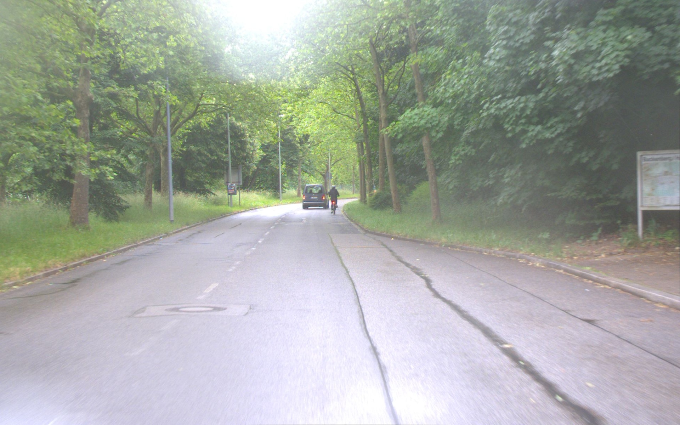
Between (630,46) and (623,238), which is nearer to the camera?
(630,46)

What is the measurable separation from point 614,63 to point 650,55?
91 cm

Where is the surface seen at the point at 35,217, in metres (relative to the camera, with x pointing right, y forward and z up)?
(-8.33, 33.50, -0.26)

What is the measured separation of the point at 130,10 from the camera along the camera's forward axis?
39.0 meters

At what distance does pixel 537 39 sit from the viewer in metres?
25.2

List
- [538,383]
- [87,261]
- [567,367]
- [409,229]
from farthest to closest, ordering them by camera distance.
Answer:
[409,229]
[87,261]
[567,367]
[538,383]

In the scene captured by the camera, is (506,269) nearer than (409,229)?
Yes

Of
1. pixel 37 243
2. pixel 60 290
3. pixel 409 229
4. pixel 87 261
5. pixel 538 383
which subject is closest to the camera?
pixel 538 383

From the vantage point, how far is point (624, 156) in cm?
2437

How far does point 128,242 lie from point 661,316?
68.0 ft

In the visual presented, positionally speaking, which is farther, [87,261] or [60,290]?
[87,261]

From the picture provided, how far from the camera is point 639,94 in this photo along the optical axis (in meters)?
23.2

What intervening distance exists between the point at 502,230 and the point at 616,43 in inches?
461

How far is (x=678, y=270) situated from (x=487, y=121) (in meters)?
8.51

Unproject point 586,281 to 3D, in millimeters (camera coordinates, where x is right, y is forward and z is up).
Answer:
(3928, 19146, -1154)

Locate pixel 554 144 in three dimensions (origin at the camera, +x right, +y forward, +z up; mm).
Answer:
(4456, 25003, 1302)

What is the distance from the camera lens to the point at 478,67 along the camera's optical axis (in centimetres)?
3130

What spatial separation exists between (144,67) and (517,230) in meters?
23.1

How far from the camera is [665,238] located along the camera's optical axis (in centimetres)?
2354

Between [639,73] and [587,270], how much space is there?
4.62 m

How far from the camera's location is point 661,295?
1594cm

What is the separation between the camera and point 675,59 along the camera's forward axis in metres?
21.2

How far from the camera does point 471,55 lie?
32170 mm
